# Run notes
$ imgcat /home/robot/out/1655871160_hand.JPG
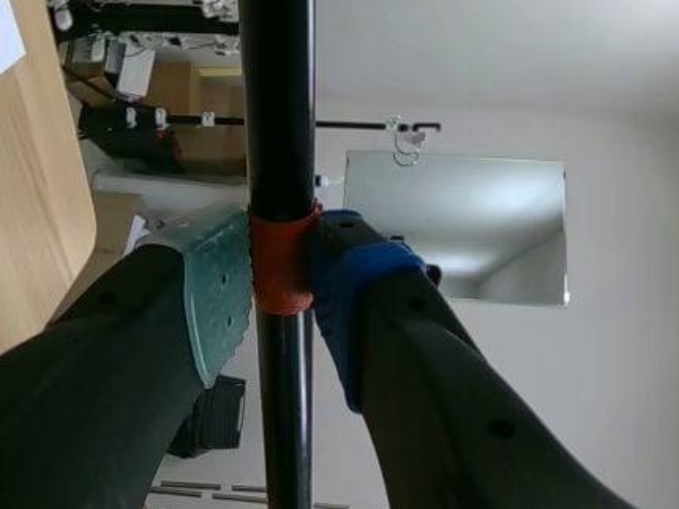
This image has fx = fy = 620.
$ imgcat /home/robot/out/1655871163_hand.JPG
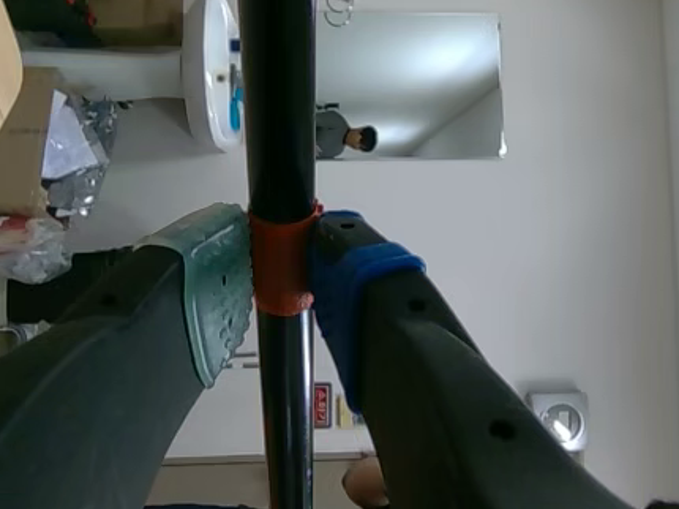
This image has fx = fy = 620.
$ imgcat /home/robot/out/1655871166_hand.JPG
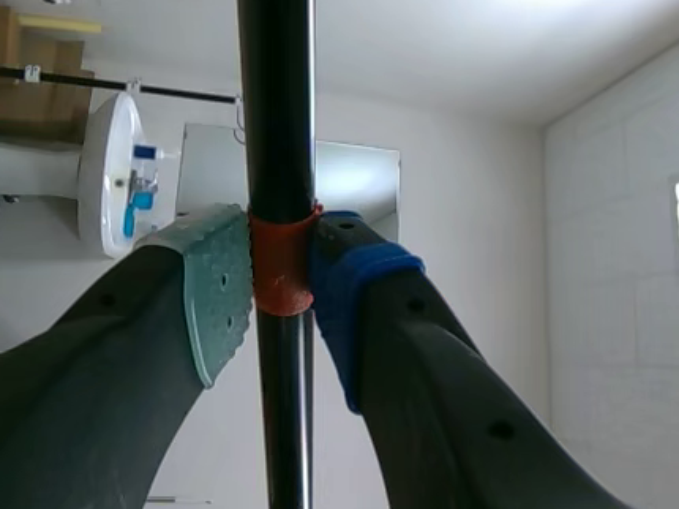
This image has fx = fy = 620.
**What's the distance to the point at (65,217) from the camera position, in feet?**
About 7.7ft.

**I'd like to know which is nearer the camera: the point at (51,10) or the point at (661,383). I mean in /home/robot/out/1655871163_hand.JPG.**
The point at (51,10).

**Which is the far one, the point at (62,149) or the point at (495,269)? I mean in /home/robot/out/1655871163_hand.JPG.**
The point at (495,269).

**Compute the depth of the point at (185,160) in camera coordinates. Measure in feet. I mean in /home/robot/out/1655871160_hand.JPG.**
About 8.1ft.

